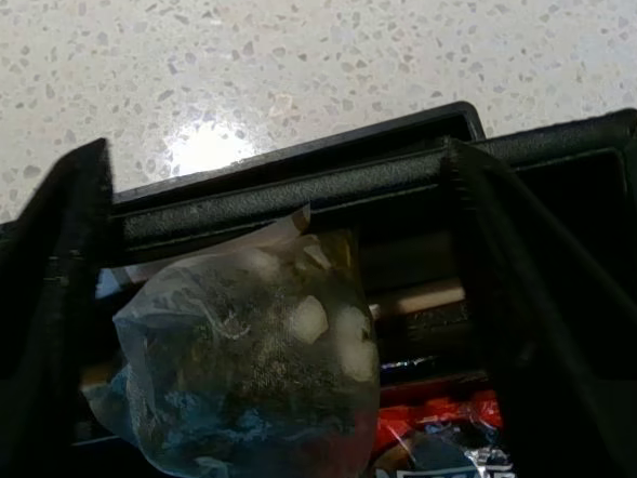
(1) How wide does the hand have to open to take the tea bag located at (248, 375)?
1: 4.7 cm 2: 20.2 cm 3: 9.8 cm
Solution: 1
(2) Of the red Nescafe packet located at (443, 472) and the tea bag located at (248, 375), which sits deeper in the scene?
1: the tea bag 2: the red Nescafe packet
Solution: 2
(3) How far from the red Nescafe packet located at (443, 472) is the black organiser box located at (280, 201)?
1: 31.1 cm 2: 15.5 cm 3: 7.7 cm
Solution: 3
